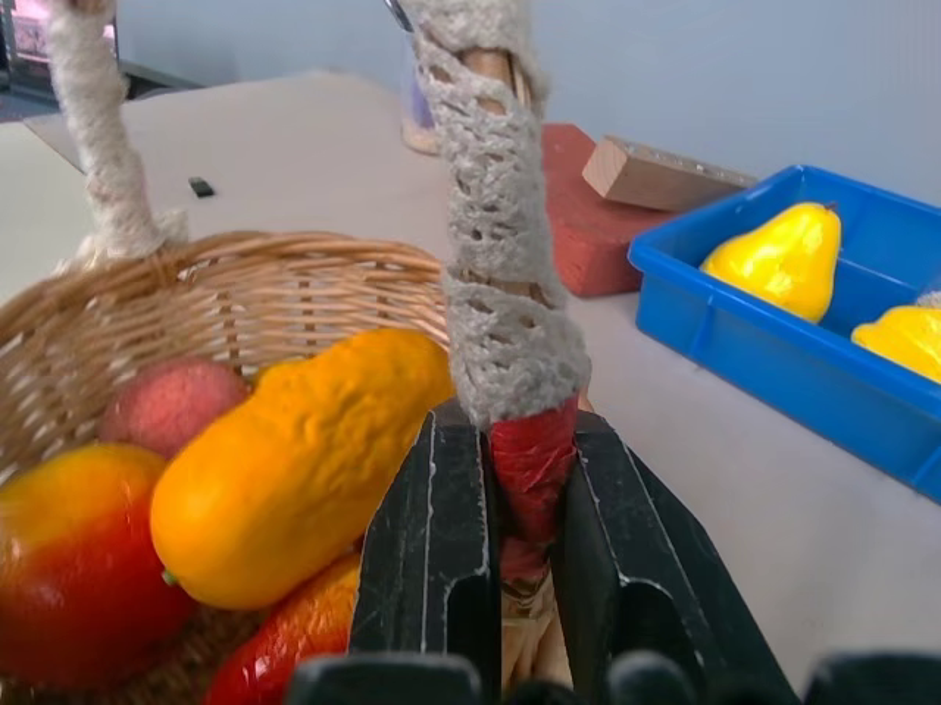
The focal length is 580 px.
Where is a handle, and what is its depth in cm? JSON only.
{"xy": [532, 456], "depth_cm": 7.1}
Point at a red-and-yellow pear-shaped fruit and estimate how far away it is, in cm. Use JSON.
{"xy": [66, 566], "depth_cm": 14.6}
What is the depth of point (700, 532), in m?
0.065
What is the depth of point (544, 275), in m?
0.068
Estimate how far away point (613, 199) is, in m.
0.407
